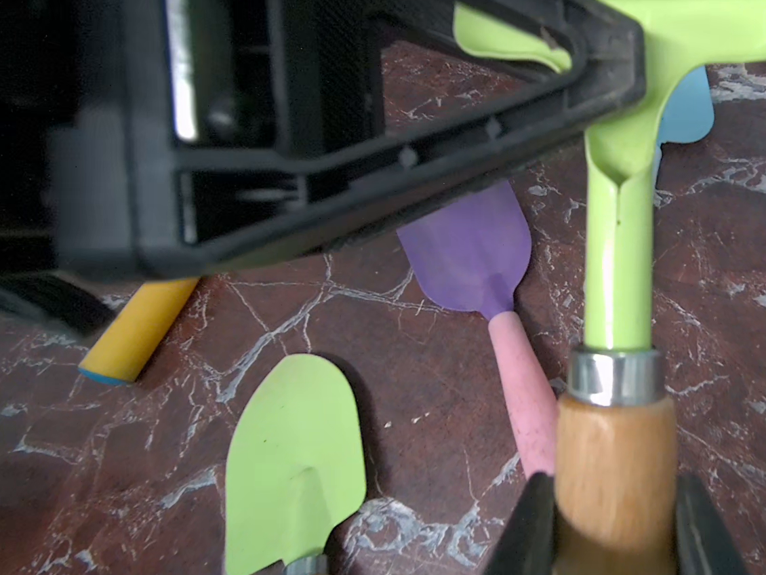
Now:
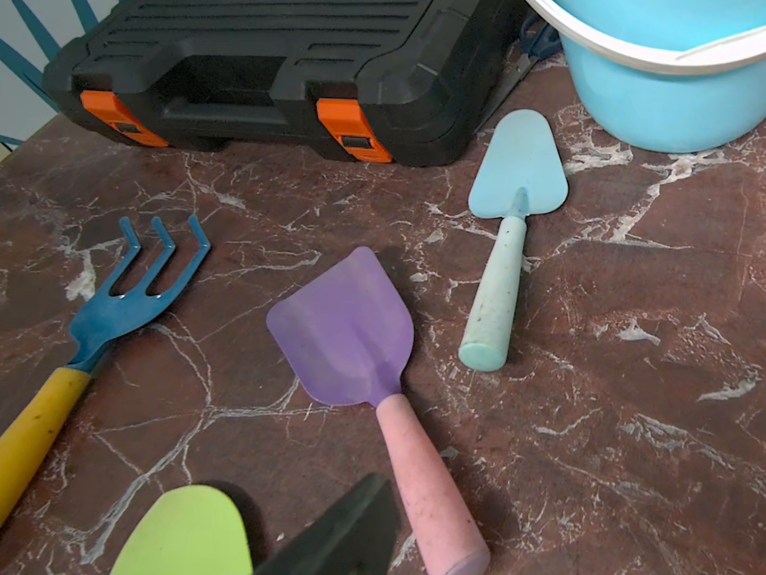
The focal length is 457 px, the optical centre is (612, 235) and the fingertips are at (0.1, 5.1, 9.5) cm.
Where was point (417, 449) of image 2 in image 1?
[530, 377]
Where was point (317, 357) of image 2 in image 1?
[433, 254]
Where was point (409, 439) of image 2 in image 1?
[522, 364]
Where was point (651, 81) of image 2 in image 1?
out of view
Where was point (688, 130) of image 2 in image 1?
out of view
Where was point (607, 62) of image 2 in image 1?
out of view
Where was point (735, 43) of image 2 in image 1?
out of view
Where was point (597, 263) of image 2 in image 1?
[738, 212]
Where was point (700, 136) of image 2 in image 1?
out of view
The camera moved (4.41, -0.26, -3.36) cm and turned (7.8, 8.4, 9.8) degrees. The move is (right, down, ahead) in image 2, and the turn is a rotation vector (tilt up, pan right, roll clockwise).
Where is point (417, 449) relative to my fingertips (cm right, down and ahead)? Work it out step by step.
In image 1: (530, 377)
Lens distortion: small
Corrected for the turn = (530, 377) rotated by (-7.8, -8.4, -9.8) degrees = (486, 474)
Shift in x = 486 - 417 = 69 px
Pixels from centre = 486 - 612 = -126 px
Depth = (focal length * move right - pixels from centre * move ahead) / shift = (457 * 4.41 - (-126) * (-3.36)) / 69 = (2015.37 - 423.36) / 69 = 1592.01 / 69 = 23.1 cm
Right of the camera ≈ -9.9 cm
Down from the camera ≈ 10.1 cm
From the fingertips = (right, down, depth) - fingertips = (-9.9, 10.1, 23.1) - (0.1, 5.1, 9.5) = (-10.0, 5.0, 13.6) cm
If I closed now, would that point be between the fingertips? no
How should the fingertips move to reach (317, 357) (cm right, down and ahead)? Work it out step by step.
In image 1: (433, 254)
Lens distortion: small
Corrected for the turn = (433, 254) rotated by (-7.8, -8.4, -9.8) degrees = (358, 360)
Shift in x = 358 - 317 = 41 px
Pixels from centre = 358 - 612 = -254 px
Depth = (focal length * move right - pixels from centre * move ahead) / shift = (457 * 4.41 - (-254) * (-3.36)) / 41 = (2015.37 - 853.44) / 41 = 1161.93 / 41 = 28.3 cm
Right of the camera ≈ -18.3 cm
Down from the camera ≈ 7.1 cm
From the fingertips = (right, down, depth) - fingertips = (-18.3, 7.1, 28.3) - (0.1, 5.1, 9.5) = (-18.4, 2.0, 18.8) cm
If I closed now, would that point be between the fingertips? no
